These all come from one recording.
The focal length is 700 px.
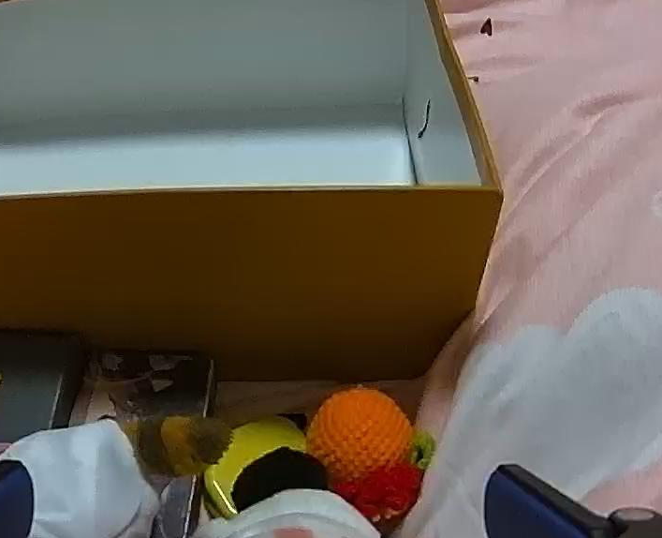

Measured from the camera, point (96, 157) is 0.43 m away.
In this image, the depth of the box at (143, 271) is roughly 0.26 m.
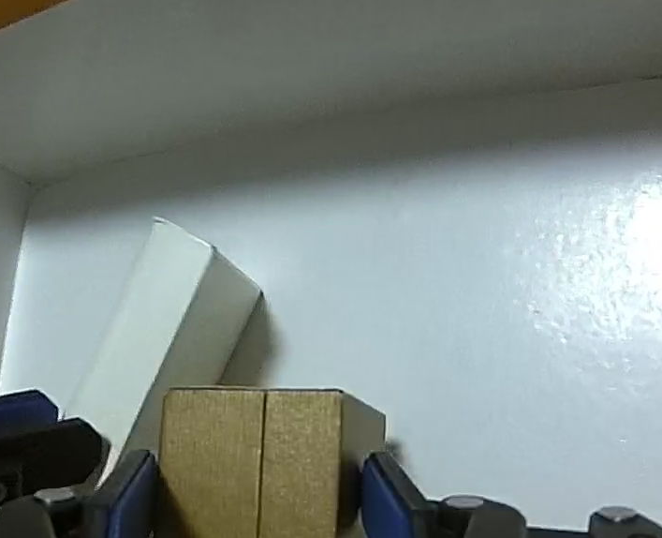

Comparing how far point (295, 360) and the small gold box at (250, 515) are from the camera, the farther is point (295, 360).
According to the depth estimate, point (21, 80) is 0.23 m from the camera.
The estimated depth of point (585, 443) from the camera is 0.19 m.
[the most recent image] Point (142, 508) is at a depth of 0.12 m.
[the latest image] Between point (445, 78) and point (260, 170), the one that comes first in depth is point (445, 78).
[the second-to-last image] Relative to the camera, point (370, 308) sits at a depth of 0.28 m.
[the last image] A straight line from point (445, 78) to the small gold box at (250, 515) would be 0.16 m long.
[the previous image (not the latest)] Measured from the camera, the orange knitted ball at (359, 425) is 0.26 m away.
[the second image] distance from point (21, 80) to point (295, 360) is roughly 0.14 m
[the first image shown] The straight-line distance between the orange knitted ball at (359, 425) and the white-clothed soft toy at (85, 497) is 0.12 m.
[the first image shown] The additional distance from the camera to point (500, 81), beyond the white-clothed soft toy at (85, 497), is 0.29 m.
